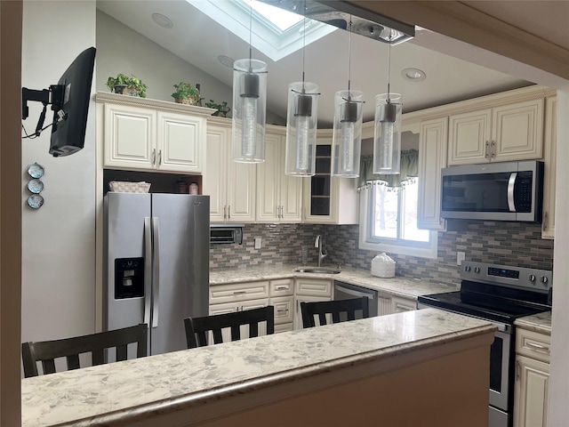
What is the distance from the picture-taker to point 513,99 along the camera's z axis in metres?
2.80

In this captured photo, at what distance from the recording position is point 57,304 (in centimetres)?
298

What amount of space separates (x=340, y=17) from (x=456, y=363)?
4.47ft

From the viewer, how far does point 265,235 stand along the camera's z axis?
446cm

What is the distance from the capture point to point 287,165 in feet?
4.83

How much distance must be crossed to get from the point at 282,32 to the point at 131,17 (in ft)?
4.51

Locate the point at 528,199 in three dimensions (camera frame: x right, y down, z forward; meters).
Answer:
(1.61, -0.09, 2.62)

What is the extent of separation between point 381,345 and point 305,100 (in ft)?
2.94

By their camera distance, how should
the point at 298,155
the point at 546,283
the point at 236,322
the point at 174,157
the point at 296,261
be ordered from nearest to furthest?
the point at 298,155
the point at 236,322
the point at 546,283
the point at 174,157
the point at 296,261

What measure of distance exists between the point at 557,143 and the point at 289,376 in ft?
5.63

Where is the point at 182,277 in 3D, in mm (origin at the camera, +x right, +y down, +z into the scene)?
(-802, 501, 3139)

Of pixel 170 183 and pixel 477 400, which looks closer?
pixel 477 400

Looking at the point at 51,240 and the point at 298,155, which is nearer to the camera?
the point at 298,155

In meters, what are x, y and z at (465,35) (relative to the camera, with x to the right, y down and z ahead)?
(0.60, -0.59, 1.32)

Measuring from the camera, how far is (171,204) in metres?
3.09

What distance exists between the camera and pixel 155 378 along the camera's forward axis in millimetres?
1097

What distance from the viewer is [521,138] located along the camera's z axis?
2750 millimetres

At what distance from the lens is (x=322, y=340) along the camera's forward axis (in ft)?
4.73

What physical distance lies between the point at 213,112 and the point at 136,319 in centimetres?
188

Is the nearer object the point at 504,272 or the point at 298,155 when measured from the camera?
the point at 298,155

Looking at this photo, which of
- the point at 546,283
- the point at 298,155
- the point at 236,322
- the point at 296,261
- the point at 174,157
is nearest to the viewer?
the point at 298,155

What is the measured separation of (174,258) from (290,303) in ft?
4.63

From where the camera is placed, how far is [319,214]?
4.38 metres
